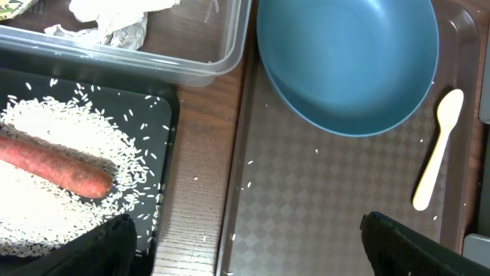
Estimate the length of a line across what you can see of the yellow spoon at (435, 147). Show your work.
Physical size ≈ 16.2 cm
Endpoints: (416, 208), (455, 89)
Size in the image = √((455 − 416)² + (208 − 89)²) = 125 px
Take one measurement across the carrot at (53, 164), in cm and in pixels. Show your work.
Physical size ≈ 2.5 cm
Endpoints: (48, 180), (59, 152)
Size in the image = √((59 − 48)² + (180 − 152)²) = 30 px
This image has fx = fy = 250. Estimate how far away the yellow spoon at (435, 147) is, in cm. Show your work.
Depth = focal length × physical size ÷ size in the image = 250 × 16.2 ÷ 125 = 32.4 cm
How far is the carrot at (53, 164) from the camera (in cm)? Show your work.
Depth = focal length × physical size ÷ size in the image = 250 × 2.5 ÷ 30 = 20.8 cm
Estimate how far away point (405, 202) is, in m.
0.310
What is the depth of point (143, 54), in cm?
16.8
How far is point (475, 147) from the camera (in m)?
0.332
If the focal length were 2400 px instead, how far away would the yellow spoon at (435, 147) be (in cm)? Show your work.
Depth = focal length × physical size ÷ size in the image = 2400 × 16.2 ÷ 125 = 311.0 cm
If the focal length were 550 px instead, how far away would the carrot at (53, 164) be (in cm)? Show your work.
Depth = focal length × physical size ÷ size in the image = 550 × 2.5 ÷ 30 = 45.8 cm
